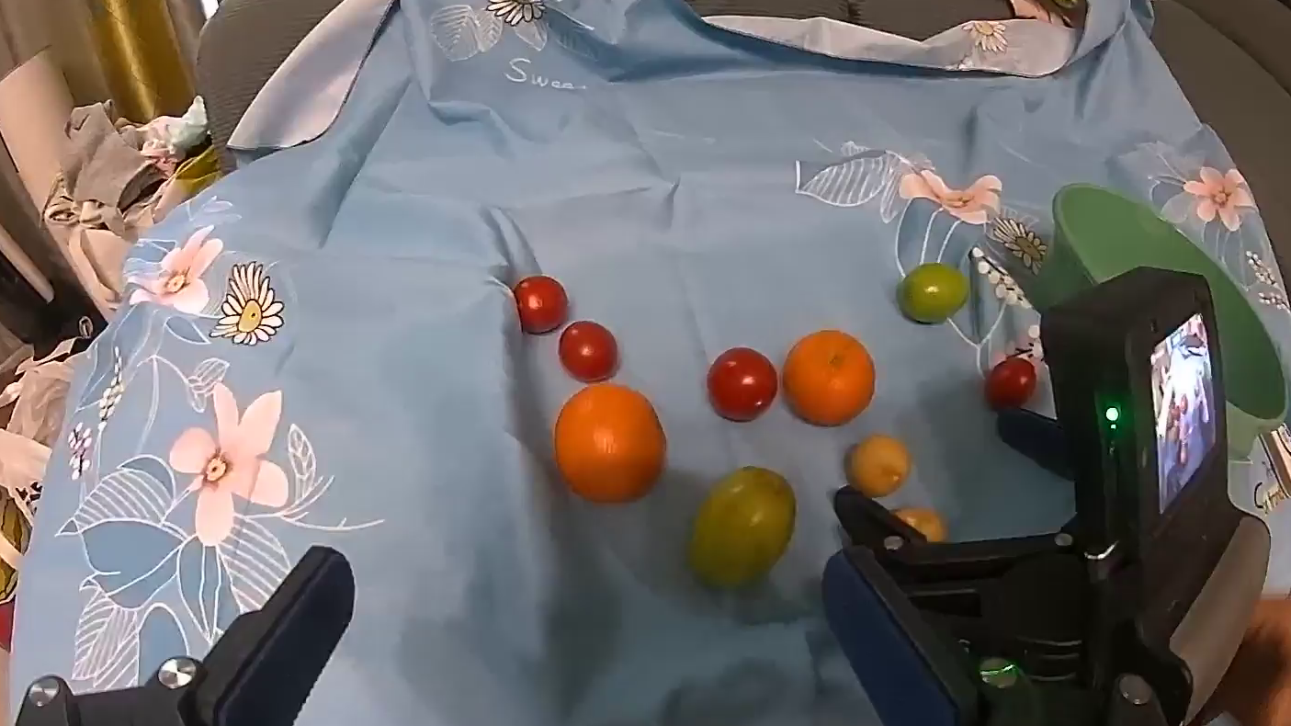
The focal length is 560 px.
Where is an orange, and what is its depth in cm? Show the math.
Position in the image: (605, 436)
Edges: (610, 384), (610, 503)
Apparent size = 503 - 384 = 119 px
True size: about 4.4 cm
Distance from the camera = focal length * true size / apparent size = 560 * 4.4 / 119 = 20.7 cm
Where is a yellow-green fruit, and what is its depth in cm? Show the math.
Position in the image: (748, 515)
Edges: (713, 586), (771, 471)
Apparent size = sqrt((771 - 713)^2 + (586 - 471)^2) = 129 px
True size: about 4.6 cm
Distance from the camera = focal length * true size / apparent size = 560 * 4.6 / 129 = 20.0 cm
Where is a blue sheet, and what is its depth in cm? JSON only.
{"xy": [534, 697], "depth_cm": 16.7}
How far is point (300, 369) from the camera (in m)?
0.271
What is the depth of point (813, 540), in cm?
20.5
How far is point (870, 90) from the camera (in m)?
0.489
